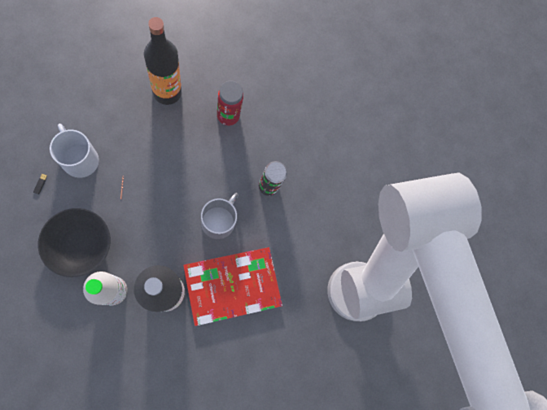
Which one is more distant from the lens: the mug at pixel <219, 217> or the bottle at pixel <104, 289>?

the mug

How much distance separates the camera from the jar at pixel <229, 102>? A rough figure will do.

110 cm

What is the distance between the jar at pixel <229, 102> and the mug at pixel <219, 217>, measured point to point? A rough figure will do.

28 cm

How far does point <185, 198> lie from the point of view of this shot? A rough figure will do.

117 cm

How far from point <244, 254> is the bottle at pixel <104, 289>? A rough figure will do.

34 cm

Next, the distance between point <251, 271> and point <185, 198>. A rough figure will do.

25 cm

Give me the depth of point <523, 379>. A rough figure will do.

120 cm

